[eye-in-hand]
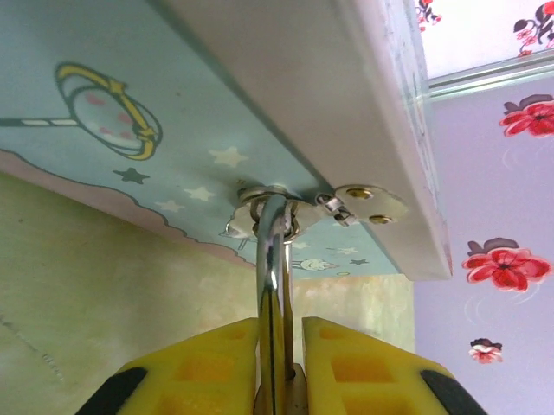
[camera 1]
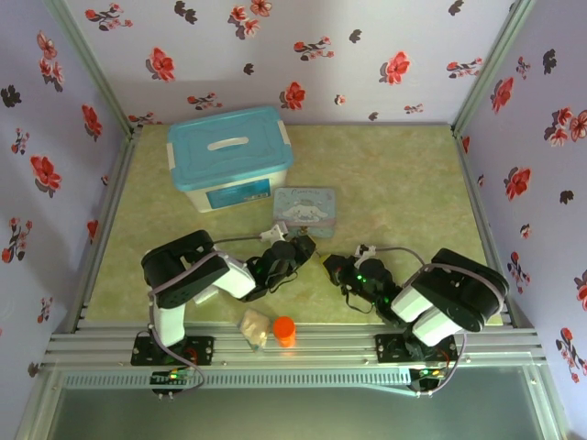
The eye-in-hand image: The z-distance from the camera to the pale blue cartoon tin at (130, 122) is 5.4 cm.
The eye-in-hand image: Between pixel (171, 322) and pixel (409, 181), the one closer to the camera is pixel (409, 181).
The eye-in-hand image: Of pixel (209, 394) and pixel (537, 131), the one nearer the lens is pixel (209, 394).
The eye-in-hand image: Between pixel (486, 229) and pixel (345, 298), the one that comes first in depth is pixel (345, 298).
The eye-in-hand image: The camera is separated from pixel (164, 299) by 11.0 cm.
